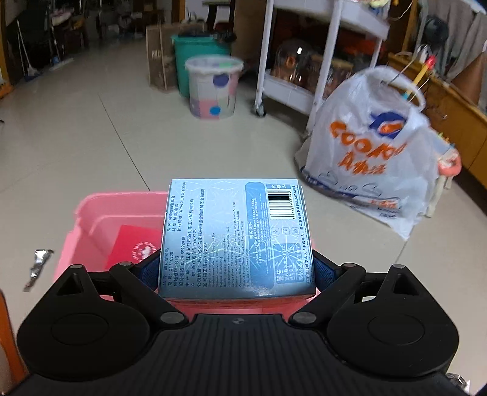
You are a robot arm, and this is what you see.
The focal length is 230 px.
(1) Of the two, the blue box and the open pink bin, which one is farther back? Reply in plain English.
Solution: Of the blue box and the open pink bin, the more remote from the camera is the open pink bin.
(2) Quick one: is the blue box under 0.13 metres wide?
Solution: yes
(3) Roughly how far is the open pink bin at (101, 220) from the blue box at (236, 238) in the actual scene? Reply in plain English.
Solution: The distance separating the open pink bin and the blue box is roughly 0.227 metres.
